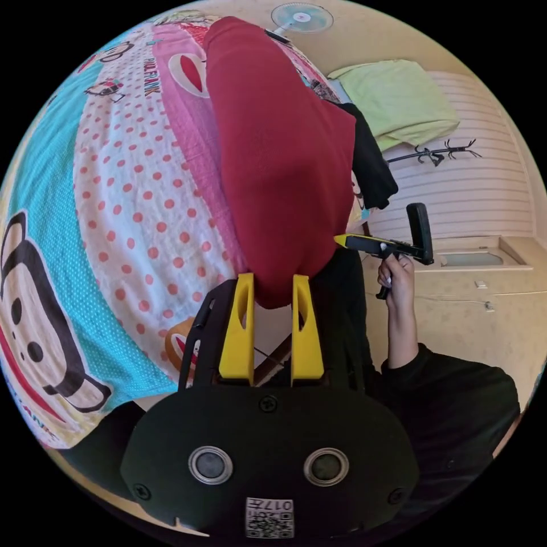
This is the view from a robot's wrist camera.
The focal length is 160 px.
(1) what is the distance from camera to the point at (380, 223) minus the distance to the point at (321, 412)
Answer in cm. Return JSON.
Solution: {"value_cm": 206.0}
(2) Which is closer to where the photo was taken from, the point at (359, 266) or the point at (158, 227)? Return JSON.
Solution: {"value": "point at (158, 227)"}
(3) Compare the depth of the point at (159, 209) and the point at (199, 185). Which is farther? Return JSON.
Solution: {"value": "point at (199, 185)"}
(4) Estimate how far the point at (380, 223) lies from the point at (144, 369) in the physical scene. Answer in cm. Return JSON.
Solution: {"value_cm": 282.2}
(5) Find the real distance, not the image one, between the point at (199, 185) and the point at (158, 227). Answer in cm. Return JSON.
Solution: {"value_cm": 5.3}
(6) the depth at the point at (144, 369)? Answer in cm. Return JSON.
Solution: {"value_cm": 9.6}
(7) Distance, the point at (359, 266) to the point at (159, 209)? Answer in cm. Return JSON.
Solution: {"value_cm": 42.6}
